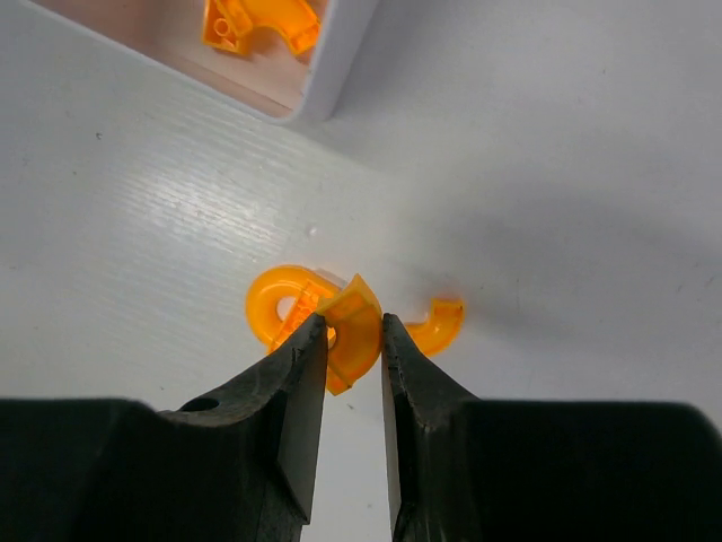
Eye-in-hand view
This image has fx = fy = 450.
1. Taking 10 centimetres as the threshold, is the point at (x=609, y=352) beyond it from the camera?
Yes
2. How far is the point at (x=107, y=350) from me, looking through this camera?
Maybe 23.8 centimetres.
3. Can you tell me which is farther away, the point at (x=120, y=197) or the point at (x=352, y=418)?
That's the point at (x=352, y=418).
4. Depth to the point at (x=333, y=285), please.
Depth: 22.0 centimetres.
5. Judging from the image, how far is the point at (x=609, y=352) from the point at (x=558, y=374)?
Straight line: 2.8 centimetres.
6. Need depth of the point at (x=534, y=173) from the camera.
I'd say 20.2 centimetres.
